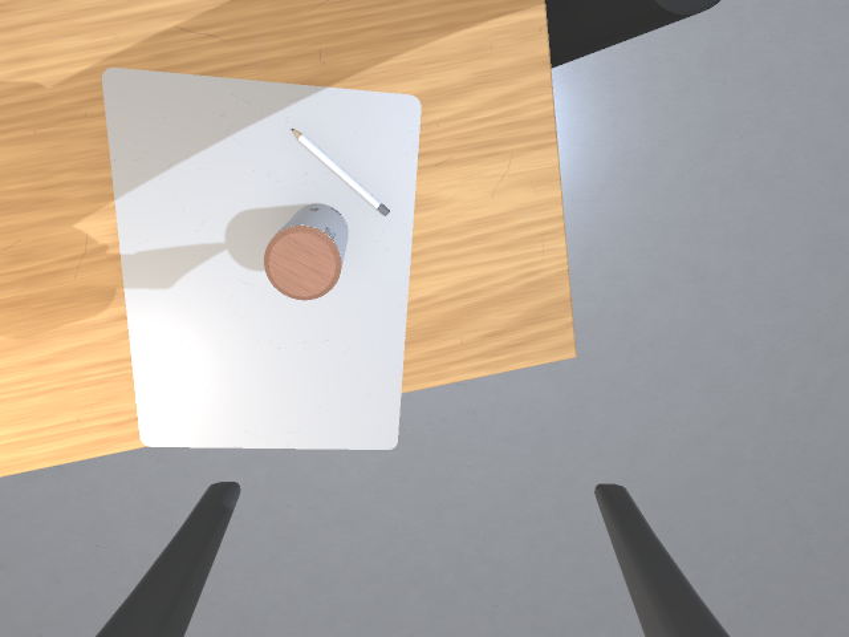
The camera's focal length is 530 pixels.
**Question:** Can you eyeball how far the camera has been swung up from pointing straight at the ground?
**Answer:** 20 deg

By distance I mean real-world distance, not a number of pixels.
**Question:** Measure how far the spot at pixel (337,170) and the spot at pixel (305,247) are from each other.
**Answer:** 13.5 cm

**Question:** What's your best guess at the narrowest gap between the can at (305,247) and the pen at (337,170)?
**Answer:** 2.5 cm

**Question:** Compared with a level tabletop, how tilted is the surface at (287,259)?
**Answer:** 0 deg

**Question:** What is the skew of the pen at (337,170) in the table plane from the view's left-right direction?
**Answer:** 42 deg

